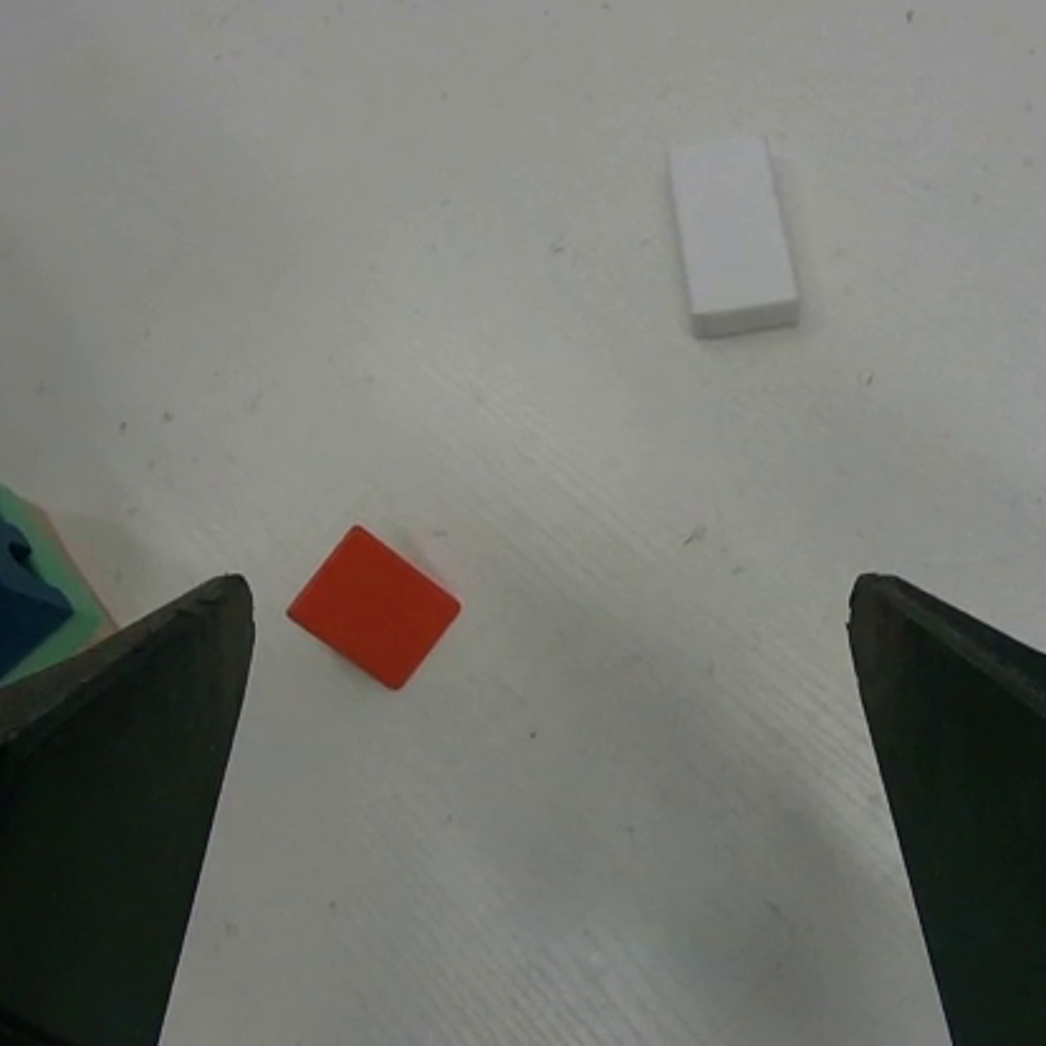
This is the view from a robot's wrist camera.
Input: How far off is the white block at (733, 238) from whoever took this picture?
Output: Around 28.6 centimeters
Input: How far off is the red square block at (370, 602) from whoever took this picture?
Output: Around 26.1 centimeters
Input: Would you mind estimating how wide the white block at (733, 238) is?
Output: Around 2.9 centimeters
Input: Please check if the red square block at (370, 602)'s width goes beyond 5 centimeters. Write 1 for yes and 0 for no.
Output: 0
